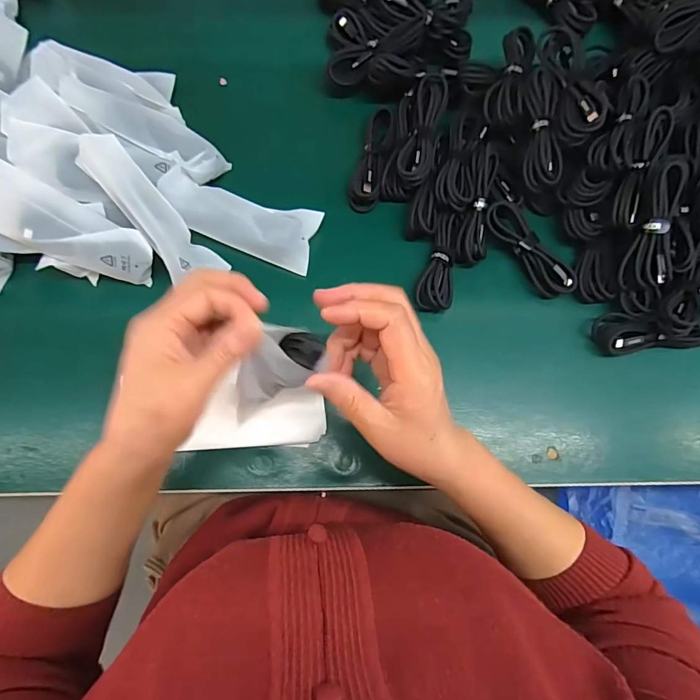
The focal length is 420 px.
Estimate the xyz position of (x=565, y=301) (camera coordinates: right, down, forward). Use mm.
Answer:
(219, -47, 442)

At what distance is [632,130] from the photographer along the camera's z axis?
0.416 m

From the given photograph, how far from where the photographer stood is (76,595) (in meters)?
0.246

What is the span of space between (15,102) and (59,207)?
100mm

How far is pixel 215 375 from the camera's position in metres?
0.248

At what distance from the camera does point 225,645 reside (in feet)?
0.611

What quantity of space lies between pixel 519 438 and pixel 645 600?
0.485 ft

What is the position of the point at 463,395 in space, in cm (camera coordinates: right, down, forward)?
(10.9, 4.6, 41.0)

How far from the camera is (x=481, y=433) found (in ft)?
1.300

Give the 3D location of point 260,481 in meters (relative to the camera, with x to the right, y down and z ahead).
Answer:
(-0.083, 0.122, 0.370)

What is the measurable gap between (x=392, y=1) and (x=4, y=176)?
16.48 inches

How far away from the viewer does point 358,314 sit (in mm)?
248

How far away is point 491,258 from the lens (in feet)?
1.413

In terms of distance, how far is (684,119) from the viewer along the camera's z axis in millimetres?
440

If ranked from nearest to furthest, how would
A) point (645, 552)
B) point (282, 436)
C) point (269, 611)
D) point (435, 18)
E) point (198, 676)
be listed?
point (198, 676)
point (269, 611)
point (282, 436)
point (435, 18)
point (645, 552)

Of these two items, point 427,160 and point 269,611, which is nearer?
point 269,611

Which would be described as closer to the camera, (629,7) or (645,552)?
(629,7)

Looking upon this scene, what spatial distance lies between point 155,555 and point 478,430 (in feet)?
1.211

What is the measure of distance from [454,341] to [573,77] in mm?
264

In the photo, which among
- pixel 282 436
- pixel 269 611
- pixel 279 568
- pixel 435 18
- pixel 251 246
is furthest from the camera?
pixel 435 18

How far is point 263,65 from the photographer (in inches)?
19.41

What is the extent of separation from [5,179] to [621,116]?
0.556m

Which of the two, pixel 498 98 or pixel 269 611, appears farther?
pixel 498 98
